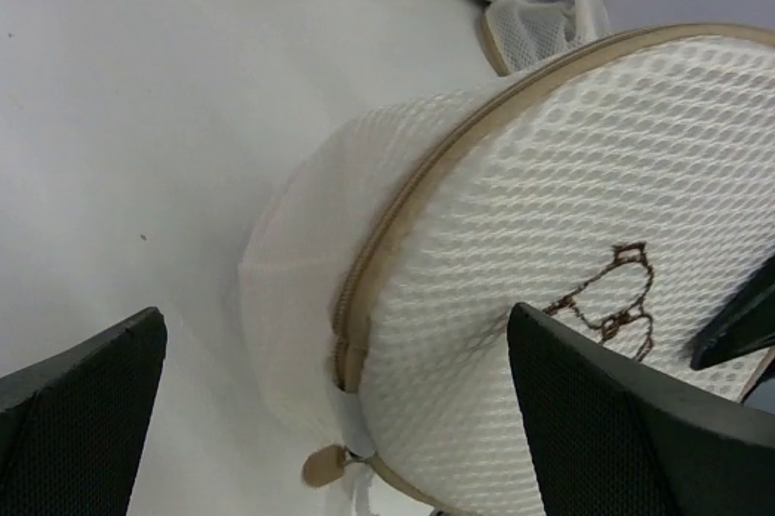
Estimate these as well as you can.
Q1. Does the laundry bag at [617, 183] sit right of your fingertips?
A) No B) Yes
A1. B)

Q2. Based on this photo, does the brown stitched emblem appear left of the end effector?
A) No B) Yes
A2. A)

